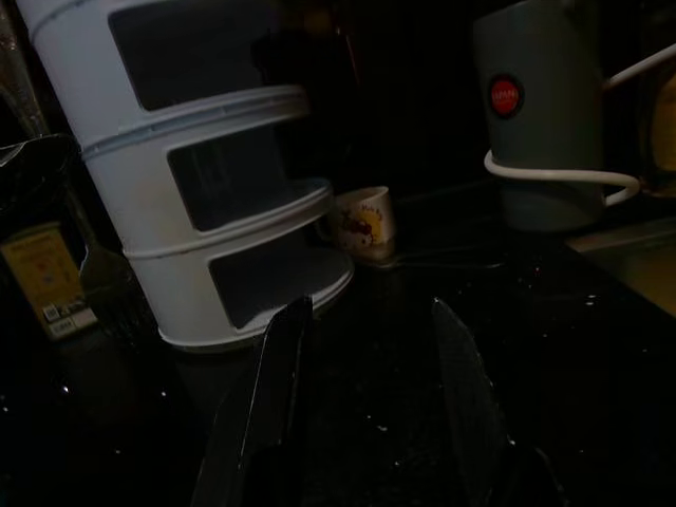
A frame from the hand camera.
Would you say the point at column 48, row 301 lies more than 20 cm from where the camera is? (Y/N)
Y
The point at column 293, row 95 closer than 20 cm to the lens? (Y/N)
N
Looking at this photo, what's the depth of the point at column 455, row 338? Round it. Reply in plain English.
Measured from the camera, the point at column 455, row 338 is 9 cm away.
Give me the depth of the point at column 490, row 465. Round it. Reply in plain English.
The point at column 490, row 465 is at a depth of 7 cm.
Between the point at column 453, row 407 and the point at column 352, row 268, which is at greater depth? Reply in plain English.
Of the point at column 453, row 407 and the point at column 352, row 268, the one with the larger depth is the point at column 352, row 268.
